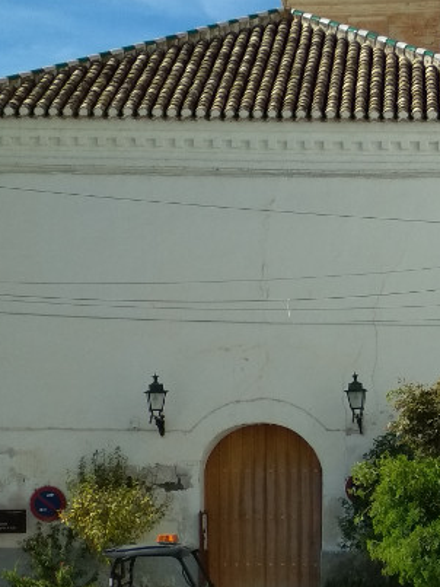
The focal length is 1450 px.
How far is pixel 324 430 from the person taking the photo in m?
20.5

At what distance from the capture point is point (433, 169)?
20.7 m

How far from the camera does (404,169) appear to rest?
20.7 metres

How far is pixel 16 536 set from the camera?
20702 millimetres

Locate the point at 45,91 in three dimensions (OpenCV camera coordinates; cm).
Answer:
(-258, -300, 2175)

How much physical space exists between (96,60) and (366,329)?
6.22m

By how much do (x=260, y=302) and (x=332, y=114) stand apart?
2.85 meters

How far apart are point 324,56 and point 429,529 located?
11.0 m

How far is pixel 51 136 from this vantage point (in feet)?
69.4

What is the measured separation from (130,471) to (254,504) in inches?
75.8

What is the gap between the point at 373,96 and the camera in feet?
69.2

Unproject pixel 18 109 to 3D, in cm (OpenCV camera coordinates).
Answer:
(-287, -261, 2090)

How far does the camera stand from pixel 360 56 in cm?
2284

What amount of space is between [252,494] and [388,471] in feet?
23.6

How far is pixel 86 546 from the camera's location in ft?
66.8

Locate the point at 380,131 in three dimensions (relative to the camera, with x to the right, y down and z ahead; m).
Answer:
(2.29, -2.29, 20.64)

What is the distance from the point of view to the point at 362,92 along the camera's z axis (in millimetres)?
21204

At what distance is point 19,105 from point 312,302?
199 inches
